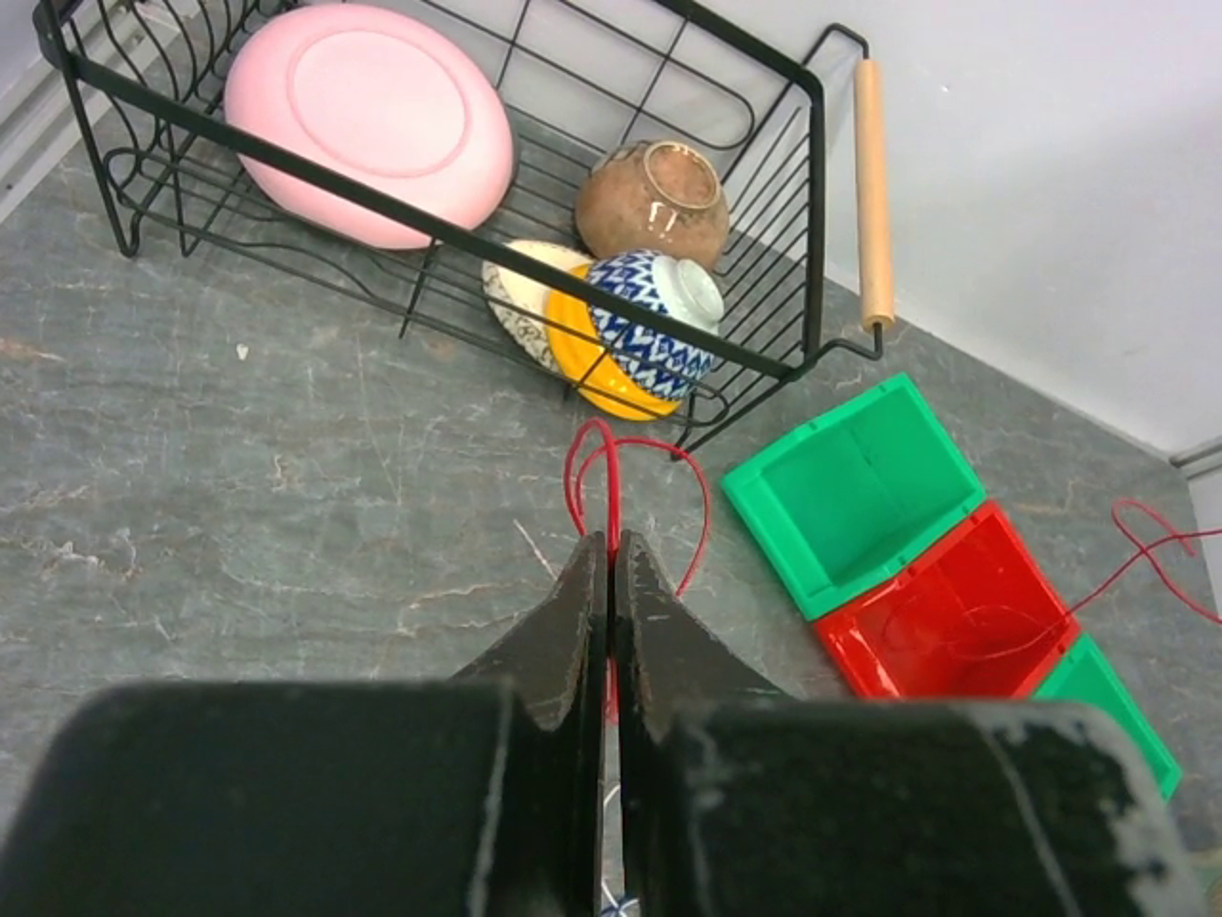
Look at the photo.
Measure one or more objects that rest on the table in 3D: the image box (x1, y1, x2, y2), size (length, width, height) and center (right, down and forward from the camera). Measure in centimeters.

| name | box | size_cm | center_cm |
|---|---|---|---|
| green plastic bin | [722, 374, 985, 621] | [18.0, 12.0, 7.7] | [18.1, 2.9, 57.3] |

